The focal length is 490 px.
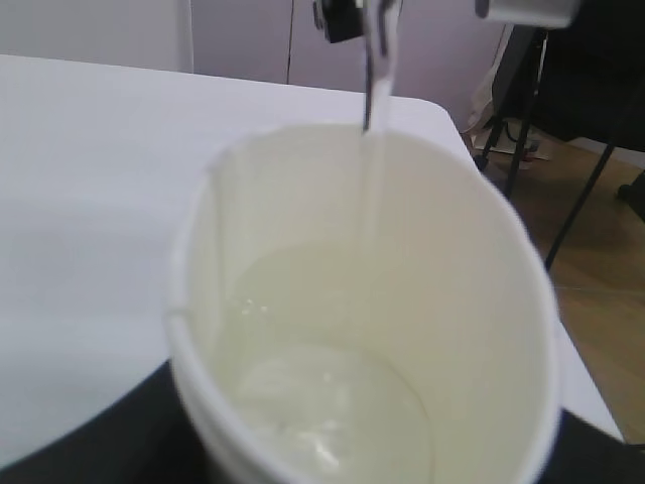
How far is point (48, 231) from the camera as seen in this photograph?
0.837 ft

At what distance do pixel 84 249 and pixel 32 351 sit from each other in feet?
0.206

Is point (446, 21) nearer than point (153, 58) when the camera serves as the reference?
No

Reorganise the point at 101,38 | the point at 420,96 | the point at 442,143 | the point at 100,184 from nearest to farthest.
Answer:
the point at 100,184 → the point at 442,143 → the point at 101,38 → the point at 420,96

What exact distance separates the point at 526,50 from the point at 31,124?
4.013 feet

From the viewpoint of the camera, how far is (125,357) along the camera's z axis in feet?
0.657

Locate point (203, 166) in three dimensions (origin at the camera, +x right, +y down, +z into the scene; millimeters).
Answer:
(-77, -38, 322)

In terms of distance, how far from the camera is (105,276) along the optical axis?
23.5cm

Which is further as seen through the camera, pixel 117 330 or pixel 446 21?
pixel 446 21

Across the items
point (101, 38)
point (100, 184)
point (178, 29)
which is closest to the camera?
point (100, 184)

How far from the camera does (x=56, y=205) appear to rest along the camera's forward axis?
10.75 inches

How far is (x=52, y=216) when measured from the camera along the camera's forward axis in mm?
265

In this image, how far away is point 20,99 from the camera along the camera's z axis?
367 mm

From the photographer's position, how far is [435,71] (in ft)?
5.859

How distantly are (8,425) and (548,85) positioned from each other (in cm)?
144.2

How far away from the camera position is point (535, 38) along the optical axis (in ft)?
4.066

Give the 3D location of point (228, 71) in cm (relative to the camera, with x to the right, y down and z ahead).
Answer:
(-33.4, -54.7, 176.3)

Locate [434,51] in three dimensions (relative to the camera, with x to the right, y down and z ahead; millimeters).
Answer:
(394, -608, 1745)

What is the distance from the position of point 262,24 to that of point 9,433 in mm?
1678

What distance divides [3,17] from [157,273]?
0.655 m

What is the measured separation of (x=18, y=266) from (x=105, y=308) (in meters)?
0.051

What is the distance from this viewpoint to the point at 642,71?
4.112ft

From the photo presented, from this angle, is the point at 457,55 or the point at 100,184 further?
the point at 457,55
